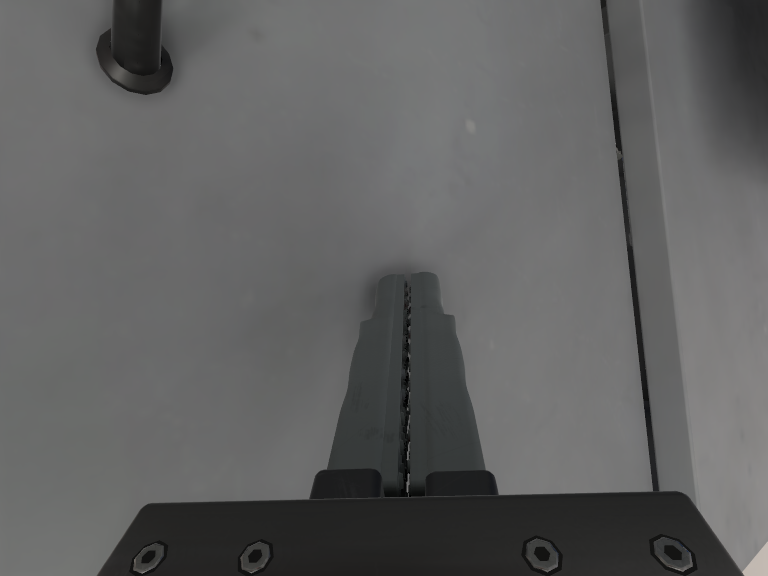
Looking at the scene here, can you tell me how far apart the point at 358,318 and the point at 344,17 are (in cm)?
13.0

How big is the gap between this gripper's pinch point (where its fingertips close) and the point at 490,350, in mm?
65

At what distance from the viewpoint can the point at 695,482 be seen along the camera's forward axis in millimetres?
261

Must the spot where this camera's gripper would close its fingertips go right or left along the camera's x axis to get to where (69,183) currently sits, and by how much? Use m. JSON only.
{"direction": "left", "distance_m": 0.102}

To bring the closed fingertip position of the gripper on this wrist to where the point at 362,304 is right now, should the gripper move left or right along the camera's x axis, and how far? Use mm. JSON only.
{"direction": "left", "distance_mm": 20}

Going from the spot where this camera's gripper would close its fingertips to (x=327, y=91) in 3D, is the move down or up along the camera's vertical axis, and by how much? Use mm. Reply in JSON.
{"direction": "up", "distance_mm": 83}

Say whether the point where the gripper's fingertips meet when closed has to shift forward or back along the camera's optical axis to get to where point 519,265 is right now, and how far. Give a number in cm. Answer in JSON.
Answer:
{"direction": "forward", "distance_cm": 5.6}

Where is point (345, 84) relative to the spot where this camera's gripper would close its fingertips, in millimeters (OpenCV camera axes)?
(-27, -88, 4)

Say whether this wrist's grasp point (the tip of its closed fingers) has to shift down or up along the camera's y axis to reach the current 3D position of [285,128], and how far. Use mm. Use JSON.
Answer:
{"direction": "up", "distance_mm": 63}

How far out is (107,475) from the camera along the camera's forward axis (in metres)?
0.116

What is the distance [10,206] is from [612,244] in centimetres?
31.2

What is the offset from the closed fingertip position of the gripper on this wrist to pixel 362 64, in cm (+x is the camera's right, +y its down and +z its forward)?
(-2.0, -10.0, 1.0)

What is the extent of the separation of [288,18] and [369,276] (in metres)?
0.108

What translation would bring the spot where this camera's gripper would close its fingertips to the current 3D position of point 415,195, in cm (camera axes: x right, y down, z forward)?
(0.4, -4.5, 2.0)

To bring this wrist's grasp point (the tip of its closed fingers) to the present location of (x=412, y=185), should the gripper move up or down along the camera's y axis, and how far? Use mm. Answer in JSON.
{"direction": "up", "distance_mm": 49}

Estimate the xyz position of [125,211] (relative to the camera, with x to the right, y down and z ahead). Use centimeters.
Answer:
(-7.9, -2.4, 12.4)

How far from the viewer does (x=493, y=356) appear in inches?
8.11

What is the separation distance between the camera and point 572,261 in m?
0.252

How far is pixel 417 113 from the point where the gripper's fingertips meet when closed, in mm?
89

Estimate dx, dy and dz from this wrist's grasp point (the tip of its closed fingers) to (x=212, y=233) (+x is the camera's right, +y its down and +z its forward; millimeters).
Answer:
(-69, -20, -31)
